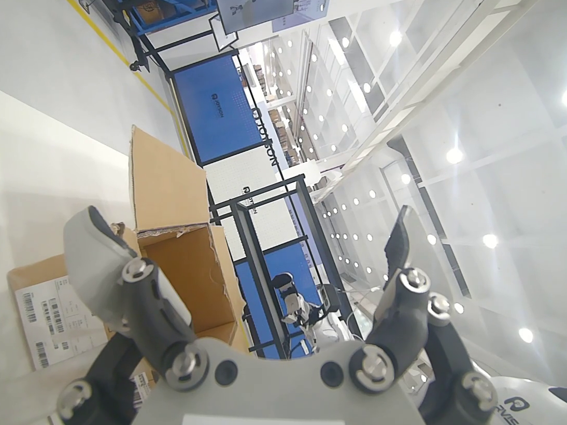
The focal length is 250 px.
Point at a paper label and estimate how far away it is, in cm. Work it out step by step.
Position in the image: (61, 329)
Endpoints: (49, 280), (72, 357)
Size in pixels = √((72 − 49)² + (357 − 280)²) = 80 px
Physical size ≈ 8.6 cm
Distance = focal length × physical size / size in pixels = 250 × 8.6 / 80 = 26.9 cm
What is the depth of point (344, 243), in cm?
624.8
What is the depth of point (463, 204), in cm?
444.7
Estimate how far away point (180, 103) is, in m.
3.614
